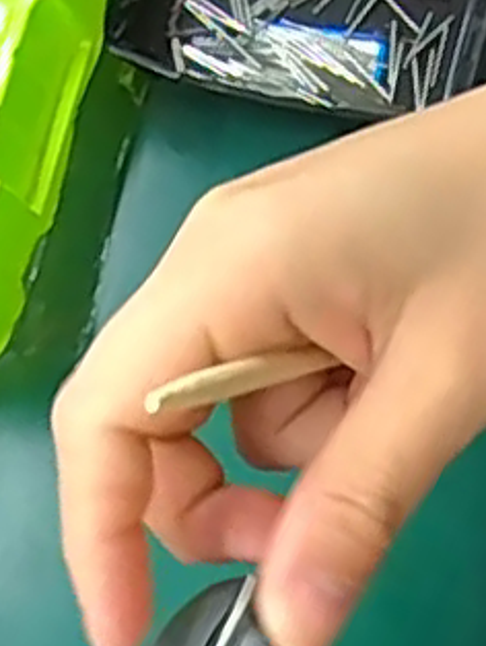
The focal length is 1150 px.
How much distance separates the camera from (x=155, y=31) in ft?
1.273

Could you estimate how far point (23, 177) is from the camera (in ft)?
1.087

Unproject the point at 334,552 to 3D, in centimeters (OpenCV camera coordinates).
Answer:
(1.5, 3.7, 19.1)

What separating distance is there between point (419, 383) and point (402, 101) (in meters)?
0.204

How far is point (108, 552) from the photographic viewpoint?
193 millimetres

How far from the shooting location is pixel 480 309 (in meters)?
0.185

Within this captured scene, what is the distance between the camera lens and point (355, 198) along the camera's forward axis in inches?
7.22

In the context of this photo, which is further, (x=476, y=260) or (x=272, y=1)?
(x=272, y=1)

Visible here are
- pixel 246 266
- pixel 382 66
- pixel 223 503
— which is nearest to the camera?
pixel 246 266

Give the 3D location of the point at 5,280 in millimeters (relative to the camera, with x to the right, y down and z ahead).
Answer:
(-66, -12, 325)

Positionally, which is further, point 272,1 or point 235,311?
point 272,1

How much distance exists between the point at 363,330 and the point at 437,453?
2.4cm

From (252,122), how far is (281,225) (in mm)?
191

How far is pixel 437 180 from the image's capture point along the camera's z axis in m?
0.185

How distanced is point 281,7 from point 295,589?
9.88 inches

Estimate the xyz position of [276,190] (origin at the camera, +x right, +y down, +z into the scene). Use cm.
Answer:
(0.6, -2.2, 18.9)

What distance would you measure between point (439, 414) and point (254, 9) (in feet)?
0.784

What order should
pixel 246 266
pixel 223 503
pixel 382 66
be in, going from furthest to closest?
pixel 382 66 → pixel 223 503 → pixel 246 266

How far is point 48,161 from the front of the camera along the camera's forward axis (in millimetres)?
342

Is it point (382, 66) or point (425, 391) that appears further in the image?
point (382, 66)

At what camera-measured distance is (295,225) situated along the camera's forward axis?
18.3 centimetres

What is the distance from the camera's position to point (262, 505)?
21.7cm

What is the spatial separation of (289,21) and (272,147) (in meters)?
0.053
